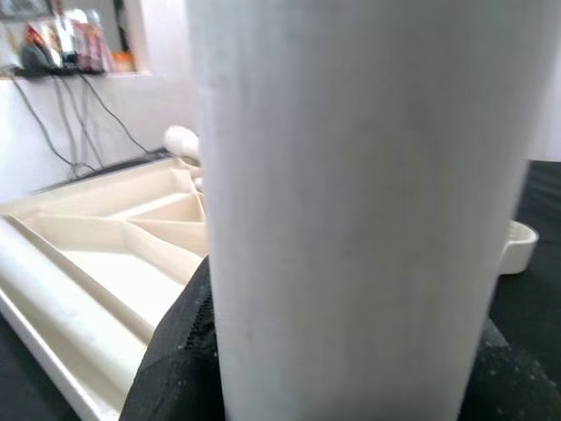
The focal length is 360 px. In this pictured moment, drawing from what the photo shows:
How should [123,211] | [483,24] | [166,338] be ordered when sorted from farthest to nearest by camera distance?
[123,211]
[166,338]
[483,24]

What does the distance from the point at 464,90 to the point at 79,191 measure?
1.470 ft

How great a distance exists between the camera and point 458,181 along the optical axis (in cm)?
4.8

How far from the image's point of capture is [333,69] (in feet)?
0.142

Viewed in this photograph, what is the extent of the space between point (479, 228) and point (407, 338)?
21 mm

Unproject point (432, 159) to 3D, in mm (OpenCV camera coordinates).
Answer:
(19, -6, 46)

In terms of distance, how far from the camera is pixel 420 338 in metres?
0.058

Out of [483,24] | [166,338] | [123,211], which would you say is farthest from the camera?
[123,211]

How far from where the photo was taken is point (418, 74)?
42 mm

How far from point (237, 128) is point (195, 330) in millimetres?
36

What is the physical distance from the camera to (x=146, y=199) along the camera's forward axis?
0.451 metres

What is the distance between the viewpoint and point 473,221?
0.169 ft

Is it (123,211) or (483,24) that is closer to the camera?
(483,24)

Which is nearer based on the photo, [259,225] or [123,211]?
[259,225]

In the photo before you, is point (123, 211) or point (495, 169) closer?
point (495, 169)

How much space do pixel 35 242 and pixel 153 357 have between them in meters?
0.293

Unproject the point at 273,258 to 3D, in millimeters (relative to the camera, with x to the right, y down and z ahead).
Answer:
(-1, 8, 54)

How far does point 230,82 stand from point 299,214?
2.0 cm

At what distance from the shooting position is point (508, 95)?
4.5 cm

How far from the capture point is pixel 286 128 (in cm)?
4.7

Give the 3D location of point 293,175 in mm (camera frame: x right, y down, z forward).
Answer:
(1, -4, 49)

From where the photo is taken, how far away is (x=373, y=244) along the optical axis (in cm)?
5.1

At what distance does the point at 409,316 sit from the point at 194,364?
0.036m
